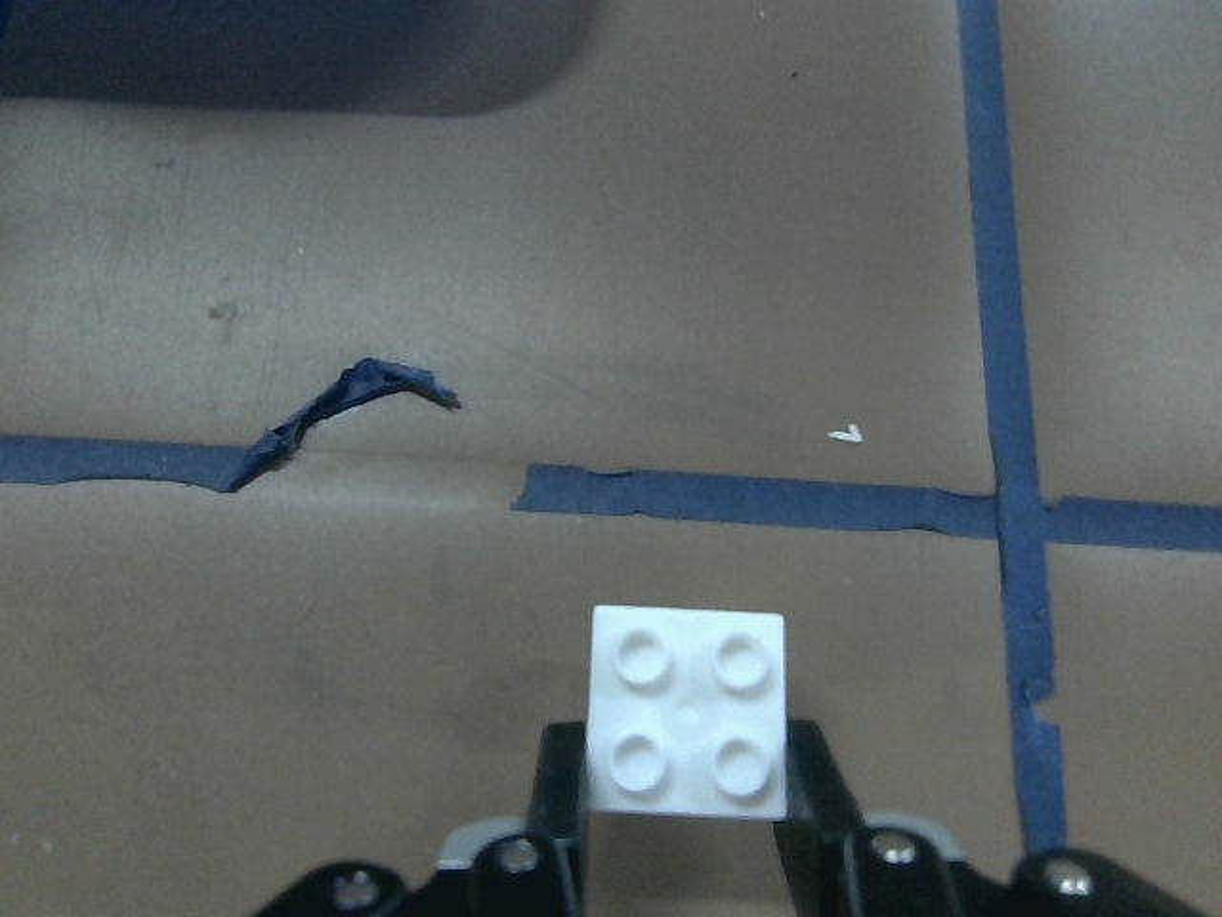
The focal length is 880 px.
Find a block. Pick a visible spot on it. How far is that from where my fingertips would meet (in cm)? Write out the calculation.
Where the fingertips would meet: pixel (682, 784), depth ≈ 16.0 cm
Block: pixel (684, 725), depth ≈ 14.1 cm
Ahead = object depth − fingertip depth = 14.1 − 16.0 = -1.9 cm
Right of the fingertips ≈ -0.1 cm
Down from the fingertips ≈ -1.6 cm
Distance = √(ahead² + right² + down²) = √((-1.9)² + (-0.1)² + (-1.6)²) = 2.5 cm
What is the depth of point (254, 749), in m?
0.168
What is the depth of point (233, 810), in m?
0.165
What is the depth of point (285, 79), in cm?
20.8
